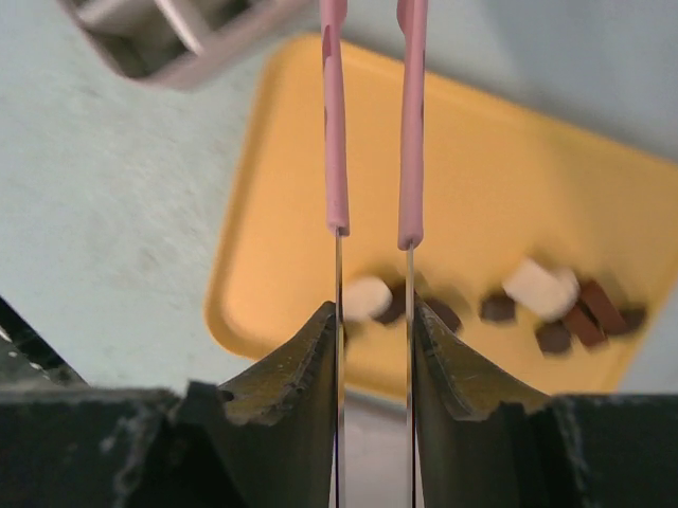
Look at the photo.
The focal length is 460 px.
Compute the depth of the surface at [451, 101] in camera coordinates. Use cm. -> ~28.2 centimeters
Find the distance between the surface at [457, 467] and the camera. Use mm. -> ~59 millimeters
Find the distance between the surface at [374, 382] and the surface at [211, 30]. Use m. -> ~0.257 meters
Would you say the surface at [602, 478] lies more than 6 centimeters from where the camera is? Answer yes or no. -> No
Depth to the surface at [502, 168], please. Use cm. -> ~29.4 centimeters
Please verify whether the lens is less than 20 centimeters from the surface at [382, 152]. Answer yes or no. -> No
